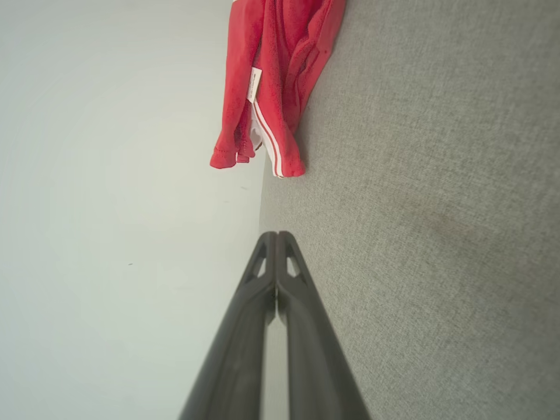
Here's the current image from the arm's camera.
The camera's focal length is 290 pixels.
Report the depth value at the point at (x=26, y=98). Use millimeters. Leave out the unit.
427
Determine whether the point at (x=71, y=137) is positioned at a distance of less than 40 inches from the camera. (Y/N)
Y.
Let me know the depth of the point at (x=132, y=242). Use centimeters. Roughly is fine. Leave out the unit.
58
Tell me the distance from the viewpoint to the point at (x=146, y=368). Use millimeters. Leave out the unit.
741
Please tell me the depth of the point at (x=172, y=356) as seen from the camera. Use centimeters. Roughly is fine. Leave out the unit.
75
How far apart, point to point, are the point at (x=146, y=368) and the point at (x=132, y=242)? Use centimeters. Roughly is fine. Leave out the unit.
38
